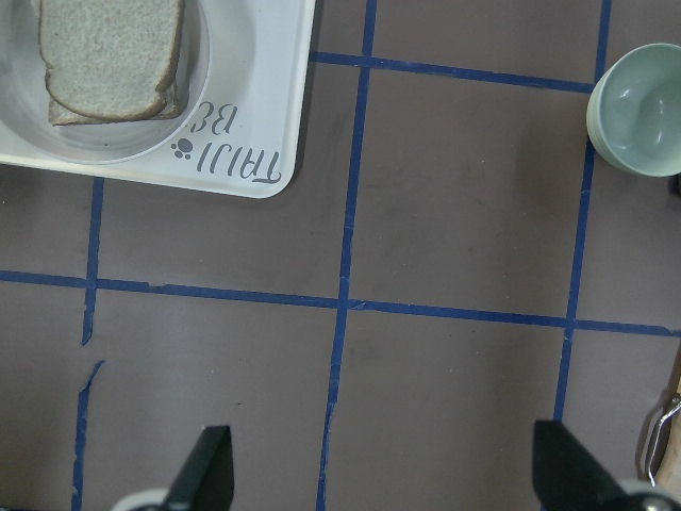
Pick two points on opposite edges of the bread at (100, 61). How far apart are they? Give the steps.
True size ≈ 10.7 cm
Endpoints: (45, 61), (177, 61)
Apparent size = 177 - 45 = 132 px
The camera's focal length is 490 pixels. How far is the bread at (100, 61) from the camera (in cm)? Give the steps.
Depth = focal length × true size / apparent size = 490 × 10.7 / 132 = 39.7 cm
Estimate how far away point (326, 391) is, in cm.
50.3
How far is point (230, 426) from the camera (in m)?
0.50
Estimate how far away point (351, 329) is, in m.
0.50
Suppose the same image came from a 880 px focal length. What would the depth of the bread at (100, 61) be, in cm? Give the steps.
Depth = focal length × true size / apparent size = 880 × 10.7 / 132 = 71.3 cm
